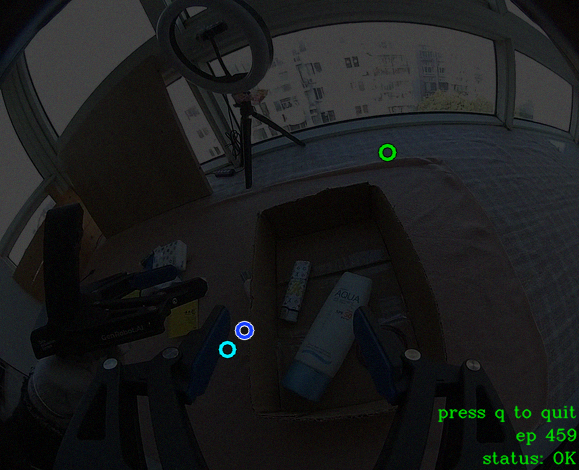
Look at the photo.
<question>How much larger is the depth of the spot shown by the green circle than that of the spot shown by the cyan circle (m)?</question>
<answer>0.162 m</answer>
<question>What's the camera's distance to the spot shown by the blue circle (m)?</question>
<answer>0.276 m</answer>
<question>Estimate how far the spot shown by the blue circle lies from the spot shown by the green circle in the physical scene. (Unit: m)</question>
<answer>0.450 m</answer>
